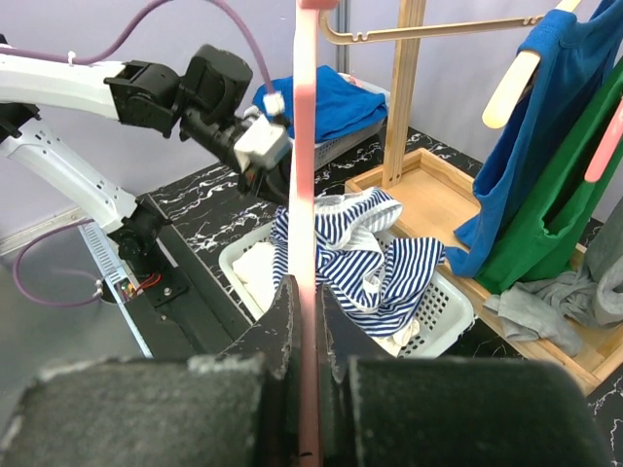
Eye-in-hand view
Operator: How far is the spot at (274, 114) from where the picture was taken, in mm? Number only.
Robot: 419
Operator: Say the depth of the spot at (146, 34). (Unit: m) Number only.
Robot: 0.805
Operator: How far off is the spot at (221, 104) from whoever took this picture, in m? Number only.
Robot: 0.462
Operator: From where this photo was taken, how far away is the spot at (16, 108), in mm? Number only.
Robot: 508
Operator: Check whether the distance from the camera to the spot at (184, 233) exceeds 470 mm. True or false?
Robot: true
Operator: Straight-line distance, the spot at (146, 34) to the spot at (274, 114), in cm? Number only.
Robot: 58.1
